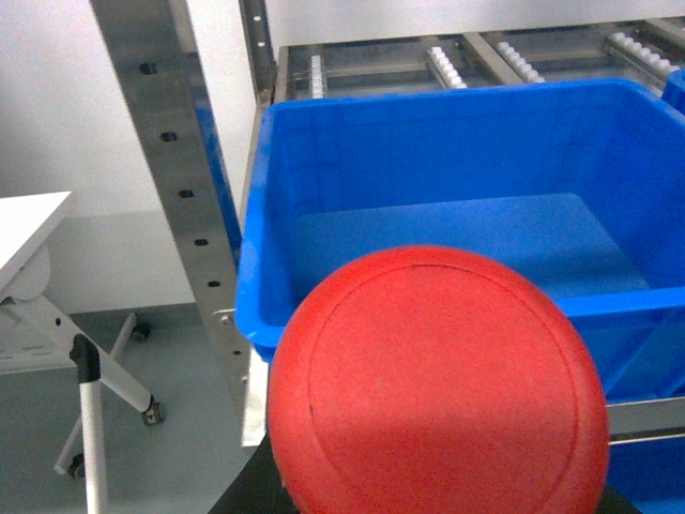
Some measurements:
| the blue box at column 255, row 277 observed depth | 30.0 centimetres. |
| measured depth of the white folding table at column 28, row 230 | 75.0 centimetres. |
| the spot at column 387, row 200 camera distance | 57.4 centimetres. |
